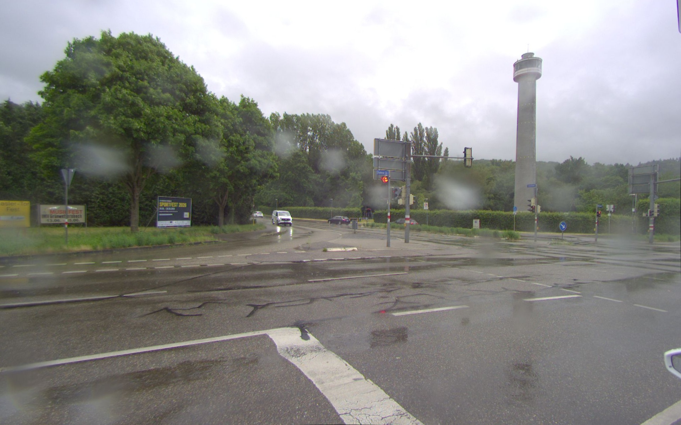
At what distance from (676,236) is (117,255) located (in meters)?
44.9

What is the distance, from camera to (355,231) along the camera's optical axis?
26855 millimetres

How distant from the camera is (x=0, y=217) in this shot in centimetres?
1749

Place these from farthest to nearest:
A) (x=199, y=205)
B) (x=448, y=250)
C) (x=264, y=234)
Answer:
(x=199, y=205)
(x=264, y=234)
(x=448, y=250)

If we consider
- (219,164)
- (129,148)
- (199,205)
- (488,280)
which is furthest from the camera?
(199,205)

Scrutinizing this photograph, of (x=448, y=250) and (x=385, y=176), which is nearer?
(x=448, y=250)

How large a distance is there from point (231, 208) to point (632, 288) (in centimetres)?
3777

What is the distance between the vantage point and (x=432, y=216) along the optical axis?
55.7 m

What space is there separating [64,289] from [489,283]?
14878 millimetres

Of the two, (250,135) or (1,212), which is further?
(250,135)

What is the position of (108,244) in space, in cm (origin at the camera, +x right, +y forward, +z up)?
(-949, 1412, -113)

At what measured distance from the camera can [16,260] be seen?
1154 cm

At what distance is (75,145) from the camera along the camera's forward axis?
18.5 metres

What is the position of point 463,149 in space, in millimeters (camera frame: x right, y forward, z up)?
(8220, 23839, 4280)

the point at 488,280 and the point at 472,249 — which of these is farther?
the point at 472,249

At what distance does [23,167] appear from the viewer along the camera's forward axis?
35.2 metres

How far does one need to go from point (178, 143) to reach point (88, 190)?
78.2 ft

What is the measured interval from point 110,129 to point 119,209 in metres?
23.9

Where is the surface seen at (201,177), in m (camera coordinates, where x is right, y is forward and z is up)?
(-12.30, 30.28, 3.12)

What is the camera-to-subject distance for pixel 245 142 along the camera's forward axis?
95.3 ft

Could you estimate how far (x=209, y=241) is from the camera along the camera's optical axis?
18877mm

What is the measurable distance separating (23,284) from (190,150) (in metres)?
11.2

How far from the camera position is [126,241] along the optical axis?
14.8 m
